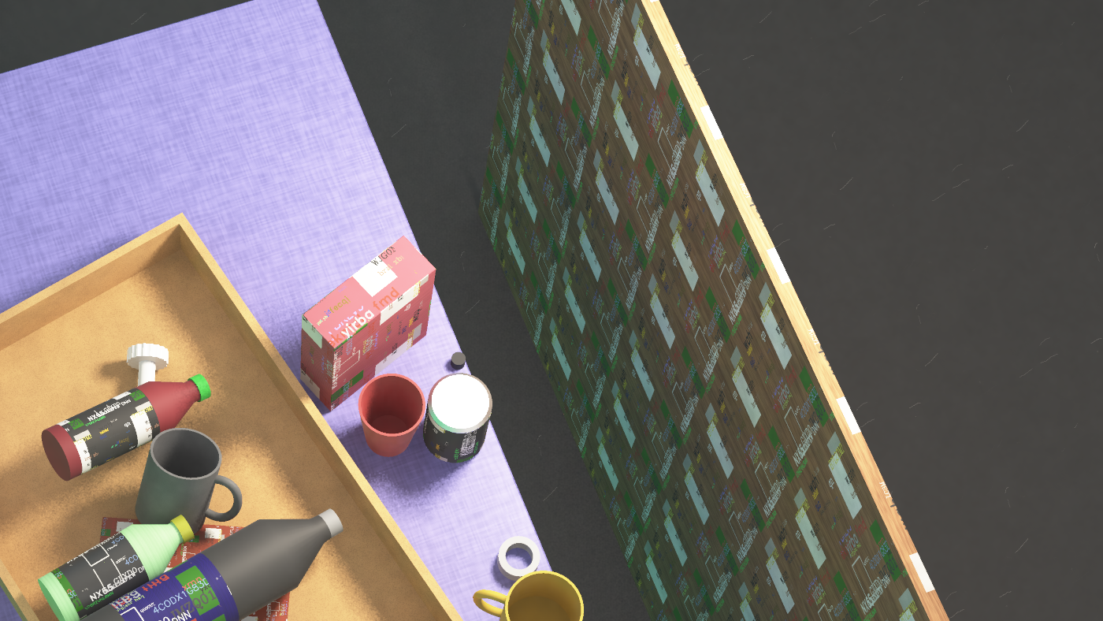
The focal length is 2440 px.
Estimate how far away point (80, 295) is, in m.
2.874
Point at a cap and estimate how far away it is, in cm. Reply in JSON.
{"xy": [458, 360], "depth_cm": 290.8}
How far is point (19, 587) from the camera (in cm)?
275.8
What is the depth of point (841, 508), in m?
2.765
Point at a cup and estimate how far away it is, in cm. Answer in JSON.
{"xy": [391, 413], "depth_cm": 288.0}
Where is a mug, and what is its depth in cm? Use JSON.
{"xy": [536, 599], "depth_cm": 281.5}
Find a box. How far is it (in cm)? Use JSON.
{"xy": [366, 323], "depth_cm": 271.9}
